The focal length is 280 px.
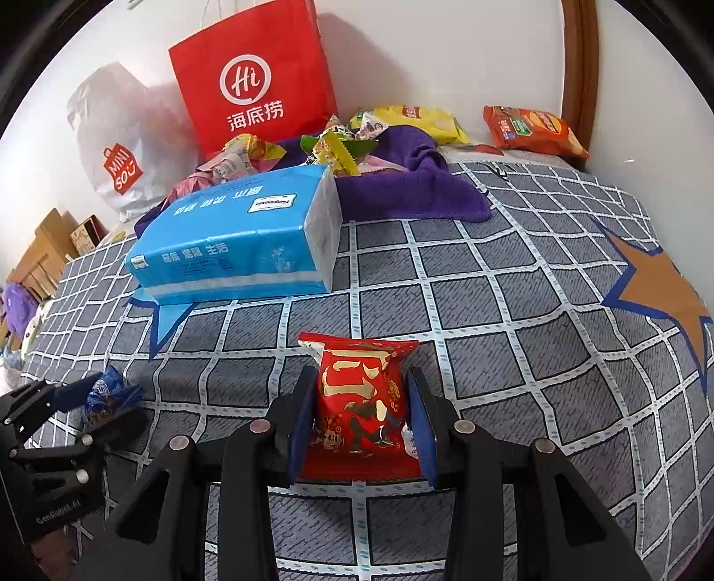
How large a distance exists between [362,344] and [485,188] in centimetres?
20.4

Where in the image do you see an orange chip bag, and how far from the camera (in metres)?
[531,130], 0.319 metres

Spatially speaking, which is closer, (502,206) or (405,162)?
(502,206)

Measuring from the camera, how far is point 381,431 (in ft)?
0.30

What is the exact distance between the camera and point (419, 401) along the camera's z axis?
92mm

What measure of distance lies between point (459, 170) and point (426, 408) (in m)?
0.26

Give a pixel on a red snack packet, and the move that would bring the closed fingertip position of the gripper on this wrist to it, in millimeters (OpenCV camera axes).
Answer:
[362,402], offset (-1, -1, -34)

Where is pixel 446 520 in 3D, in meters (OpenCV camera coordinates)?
(0.032, 0.082, 0.077)

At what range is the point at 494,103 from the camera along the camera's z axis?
367 mm

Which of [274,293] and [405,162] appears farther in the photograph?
[405,162]

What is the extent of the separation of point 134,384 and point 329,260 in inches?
6.36

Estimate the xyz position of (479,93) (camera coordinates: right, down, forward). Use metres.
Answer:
(0.212, -0.382, 0.356)

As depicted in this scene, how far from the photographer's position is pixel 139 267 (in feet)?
0.49

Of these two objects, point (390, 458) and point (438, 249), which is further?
point (438, 249)

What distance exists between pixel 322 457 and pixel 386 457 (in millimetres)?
24

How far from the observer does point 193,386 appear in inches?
5.16

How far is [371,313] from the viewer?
152 mm

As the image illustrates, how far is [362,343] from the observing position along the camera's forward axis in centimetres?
11.5

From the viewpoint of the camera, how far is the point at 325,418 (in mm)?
95
